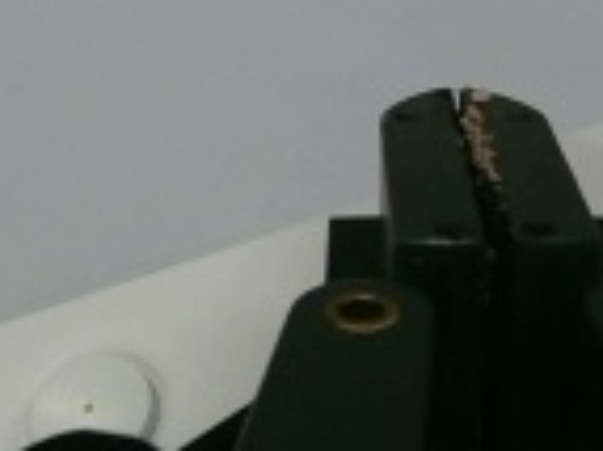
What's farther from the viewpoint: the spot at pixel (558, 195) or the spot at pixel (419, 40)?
spot at pixel (419, 40)
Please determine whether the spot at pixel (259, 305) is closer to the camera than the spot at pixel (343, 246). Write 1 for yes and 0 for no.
0
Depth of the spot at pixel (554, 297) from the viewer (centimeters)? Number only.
7.7
